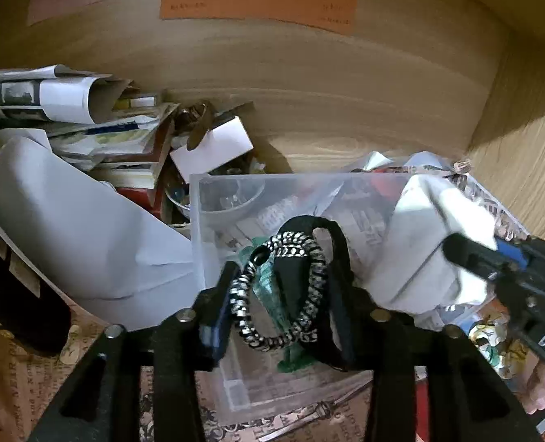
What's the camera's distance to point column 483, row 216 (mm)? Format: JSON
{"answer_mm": 112}
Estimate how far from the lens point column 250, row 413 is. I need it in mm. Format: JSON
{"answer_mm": 135}
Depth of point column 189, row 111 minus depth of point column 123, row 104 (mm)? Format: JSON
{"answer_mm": 54}
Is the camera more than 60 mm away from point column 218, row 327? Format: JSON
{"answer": true}
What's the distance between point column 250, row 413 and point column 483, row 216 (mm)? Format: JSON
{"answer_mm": 198}
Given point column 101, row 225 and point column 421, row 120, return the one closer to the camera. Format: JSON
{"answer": "point column 101, row 225"}
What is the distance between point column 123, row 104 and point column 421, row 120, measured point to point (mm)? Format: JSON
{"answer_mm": 393}
